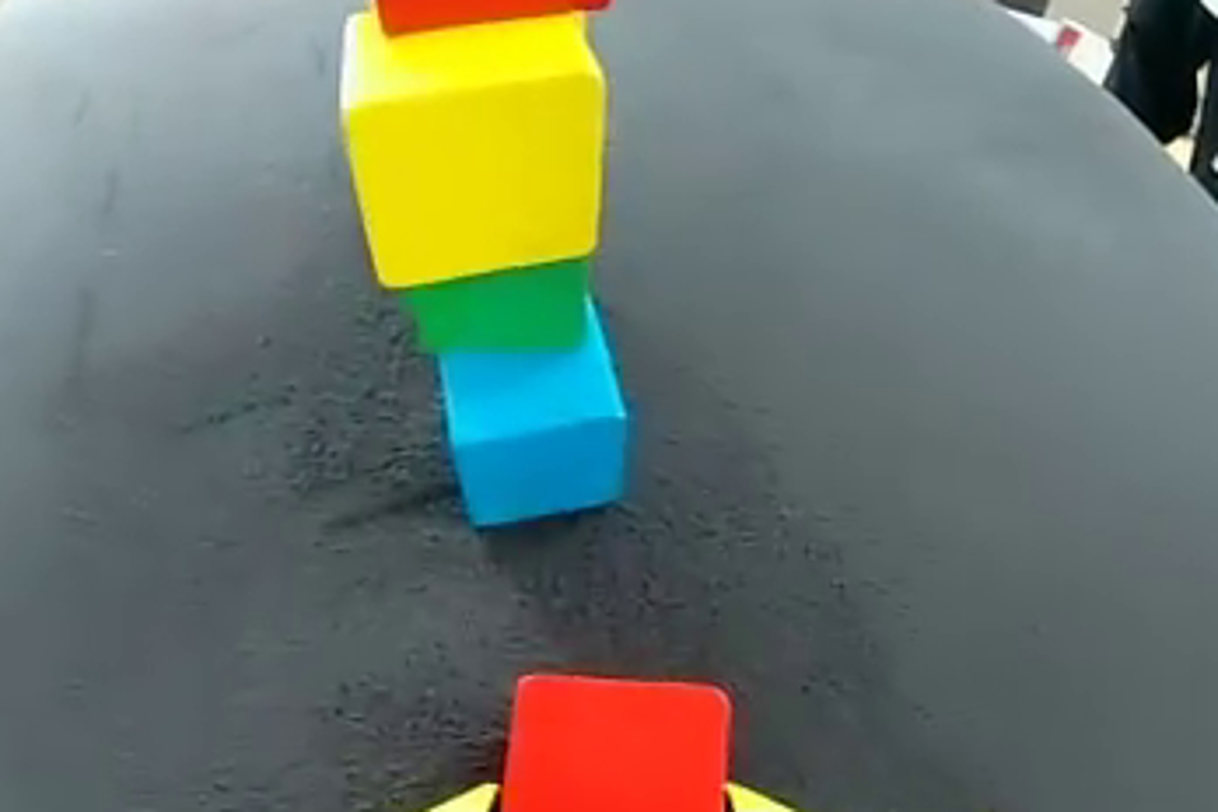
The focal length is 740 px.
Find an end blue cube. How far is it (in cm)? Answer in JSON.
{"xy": [540, 421], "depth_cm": 12.2}
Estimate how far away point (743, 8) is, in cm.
27.2
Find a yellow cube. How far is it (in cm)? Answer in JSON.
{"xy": [477, 124], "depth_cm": 7.7}
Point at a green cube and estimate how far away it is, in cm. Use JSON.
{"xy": [523, 306], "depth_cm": 11.7}
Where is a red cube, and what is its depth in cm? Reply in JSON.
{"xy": [617, 771], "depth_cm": 9.5}
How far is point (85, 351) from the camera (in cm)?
16.5
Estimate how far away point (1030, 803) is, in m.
0.123
